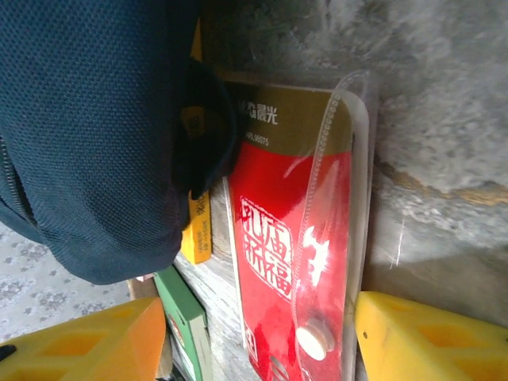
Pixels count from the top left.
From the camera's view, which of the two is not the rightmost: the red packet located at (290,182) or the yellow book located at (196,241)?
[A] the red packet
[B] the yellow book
[B] the yellow book
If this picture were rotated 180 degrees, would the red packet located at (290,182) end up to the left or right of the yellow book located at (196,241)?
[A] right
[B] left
[B] left
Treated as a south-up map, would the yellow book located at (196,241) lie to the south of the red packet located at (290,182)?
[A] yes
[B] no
[B] no
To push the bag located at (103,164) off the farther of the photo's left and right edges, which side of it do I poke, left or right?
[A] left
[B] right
[A] left
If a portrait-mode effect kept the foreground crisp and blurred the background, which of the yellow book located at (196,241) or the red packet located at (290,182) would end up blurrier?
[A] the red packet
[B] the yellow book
[B] the yellow book
